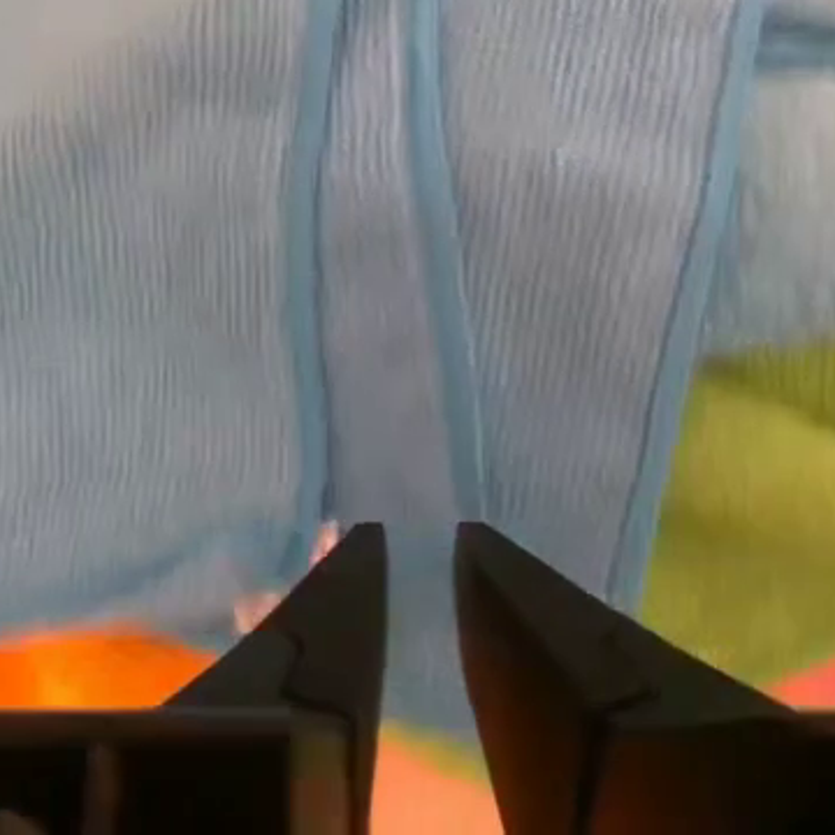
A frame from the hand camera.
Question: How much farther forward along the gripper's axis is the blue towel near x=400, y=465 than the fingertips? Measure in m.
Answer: ~0.016 m

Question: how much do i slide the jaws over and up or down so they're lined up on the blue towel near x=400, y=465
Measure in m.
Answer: left by 0.003 m, then up by 0.007 m

